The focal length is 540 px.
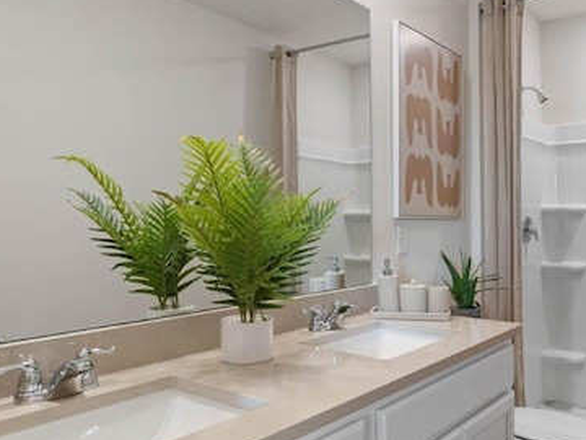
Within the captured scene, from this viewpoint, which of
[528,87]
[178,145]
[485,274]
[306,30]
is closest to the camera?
[178,145]

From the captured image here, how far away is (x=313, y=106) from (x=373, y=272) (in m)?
0.67

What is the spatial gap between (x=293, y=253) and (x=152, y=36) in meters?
0.62

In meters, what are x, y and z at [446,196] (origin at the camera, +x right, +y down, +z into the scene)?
(0.71, -0.11, 2.41)

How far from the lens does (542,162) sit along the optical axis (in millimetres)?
3059

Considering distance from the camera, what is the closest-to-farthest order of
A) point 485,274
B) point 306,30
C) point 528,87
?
point 306,30, point 485,274, point 528,87

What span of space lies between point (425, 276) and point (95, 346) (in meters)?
1.49

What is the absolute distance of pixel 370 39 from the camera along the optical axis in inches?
80.6

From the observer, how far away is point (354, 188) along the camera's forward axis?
77.9 inches

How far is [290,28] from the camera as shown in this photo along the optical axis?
1.73 meters

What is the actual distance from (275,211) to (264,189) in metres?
0.08

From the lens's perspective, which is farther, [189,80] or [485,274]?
[485,274]

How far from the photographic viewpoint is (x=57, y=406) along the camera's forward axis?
101cm

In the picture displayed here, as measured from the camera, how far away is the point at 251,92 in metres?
1.59

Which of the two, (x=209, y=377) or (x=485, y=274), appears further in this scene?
(x=485, y=274)

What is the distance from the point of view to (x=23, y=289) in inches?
45.3

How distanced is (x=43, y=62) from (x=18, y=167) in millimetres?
221

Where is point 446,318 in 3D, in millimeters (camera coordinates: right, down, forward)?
(523, 334, 1779)

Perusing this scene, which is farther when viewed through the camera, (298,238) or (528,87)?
(528,87)

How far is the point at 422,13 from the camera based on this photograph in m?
2.31

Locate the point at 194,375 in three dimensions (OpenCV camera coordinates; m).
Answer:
(-0.20, 0.33, 1.18)

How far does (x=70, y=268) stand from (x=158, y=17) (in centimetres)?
63

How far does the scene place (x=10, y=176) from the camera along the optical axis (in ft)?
3.72
